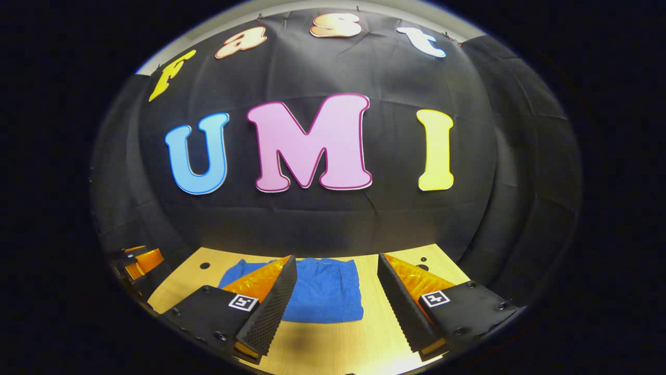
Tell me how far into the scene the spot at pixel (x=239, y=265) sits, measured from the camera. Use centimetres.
The spot at pixel (x=239, y=265) sits about 51.8 centimetres away.
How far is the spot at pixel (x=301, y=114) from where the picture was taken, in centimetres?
The depth is 41.6 centimetres.
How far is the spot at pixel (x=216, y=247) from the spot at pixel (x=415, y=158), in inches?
Roughly 36.3 inches in a straight line.
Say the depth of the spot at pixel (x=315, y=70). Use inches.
Roughly 14.7 inches.
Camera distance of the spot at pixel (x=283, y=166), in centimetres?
Close to 46.6 centimetres.
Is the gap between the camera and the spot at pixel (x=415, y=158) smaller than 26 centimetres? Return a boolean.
false
